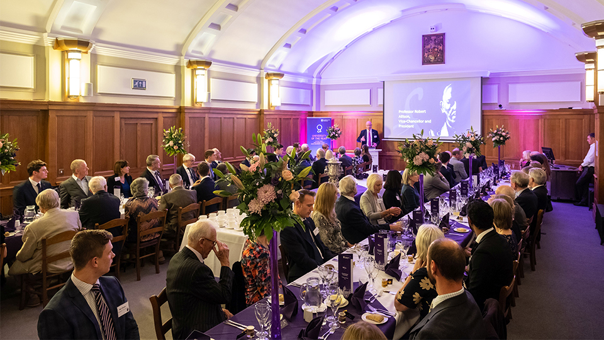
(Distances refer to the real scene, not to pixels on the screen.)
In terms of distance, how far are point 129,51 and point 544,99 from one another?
11.7m

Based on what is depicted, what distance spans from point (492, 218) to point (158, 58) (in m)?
8.60

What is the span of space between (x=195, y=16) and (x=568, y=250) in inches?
354

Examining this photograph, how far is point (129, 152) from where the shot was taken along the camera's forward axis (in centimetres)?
945

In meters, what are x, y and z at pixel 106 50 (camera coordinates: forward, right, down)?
(8.77, -4.02, -2.45)

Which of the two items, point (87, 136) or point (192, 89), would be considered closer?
point (87, 136)

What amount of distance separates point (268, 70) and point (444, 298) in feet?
38.9

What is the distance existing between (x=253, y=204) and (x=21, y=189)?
17.5 ft

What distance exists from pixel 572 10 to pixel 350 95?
7.92 metres

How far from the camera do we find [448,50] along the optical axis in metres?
14.2

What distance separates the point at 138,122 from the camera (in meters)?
9.59

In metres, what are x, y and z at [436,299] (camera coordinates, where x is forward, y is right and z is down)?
(2.44, 0.77, 0.74)

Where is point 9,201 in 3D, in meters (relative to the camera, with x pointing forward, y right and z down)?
(7.36, -5.04, 0.54)

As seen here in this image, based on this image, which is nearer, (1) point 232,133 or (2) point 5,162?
(2) point 5,162

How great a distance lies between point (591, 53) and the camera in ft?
30.8

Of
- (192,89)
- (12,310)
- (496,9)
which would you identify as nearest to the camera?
(12,310)

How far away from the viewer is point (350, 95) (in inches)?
634

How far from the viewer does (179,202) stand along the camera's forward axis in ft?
20.8

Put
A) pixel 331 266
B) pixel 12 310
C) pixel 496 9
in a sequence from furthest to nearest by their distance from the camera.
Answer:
pixel 496 9
pixel 12 310
pixel 331 266

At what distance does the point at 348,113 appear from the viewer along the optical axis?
16047 mm

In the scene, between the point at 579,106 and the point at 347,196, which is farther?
the point at 579,106

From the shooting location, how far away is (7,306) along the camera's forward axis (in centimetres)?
492

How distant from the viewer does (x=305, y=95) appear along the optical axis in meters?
15.9
